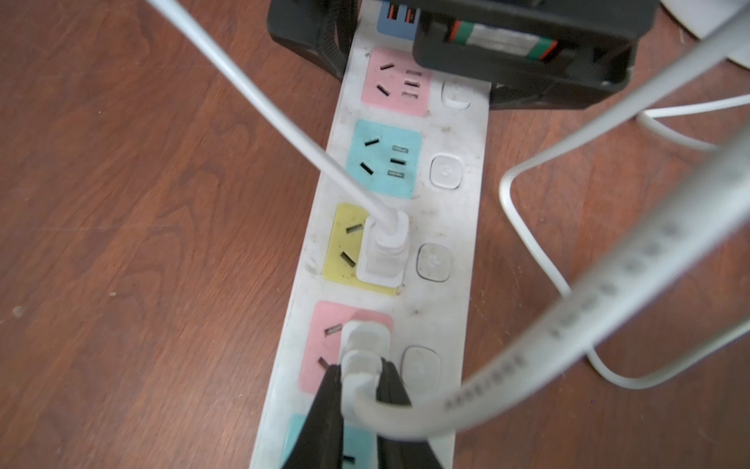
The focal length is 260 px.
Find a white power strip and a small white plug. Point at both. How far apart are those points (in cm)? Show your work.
White power strip: pixel (428, 310), depth ≈ 10.9 cm
Small white plug: pixel (363, 333), depth ≈ 10.0 cm
Gap in the image plane ≈ 2.7 cm
Depth gap = 10.9 − 10.0 = 0.9 cm
Total distance = √(gap in the image plane² + depth gap²) = √(2.7² + 0.9²) = 2.8 cm
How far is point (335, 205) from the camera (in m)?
0.117
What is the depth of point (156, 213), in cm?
14.5
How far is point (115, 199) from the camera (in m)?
0.145
